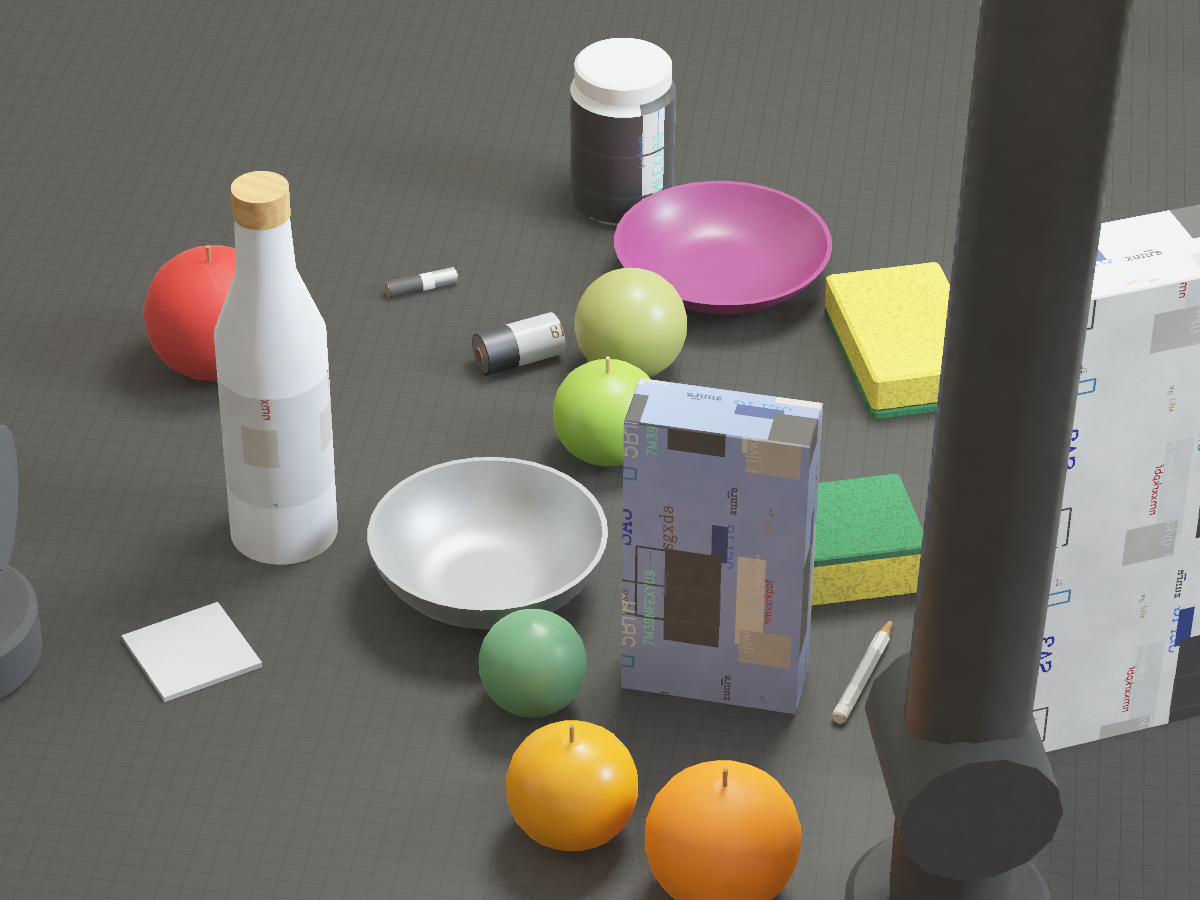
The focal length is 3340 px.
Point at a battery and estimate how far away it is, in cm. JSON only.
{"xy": [421, 282], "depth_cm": 205.3}
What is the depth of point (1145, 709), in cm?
174.2
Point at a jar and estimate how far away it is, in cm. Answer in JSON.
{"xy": [620, 127], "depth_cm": 206.4}
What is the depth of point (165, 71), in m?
2.260
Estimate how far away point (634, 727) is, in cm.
175.1
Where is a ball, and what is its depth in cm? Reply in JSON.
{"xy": [631, 320], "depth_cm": 194.4}
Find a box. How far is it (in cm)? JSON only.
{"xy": [718, 544], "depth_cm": 169.9}
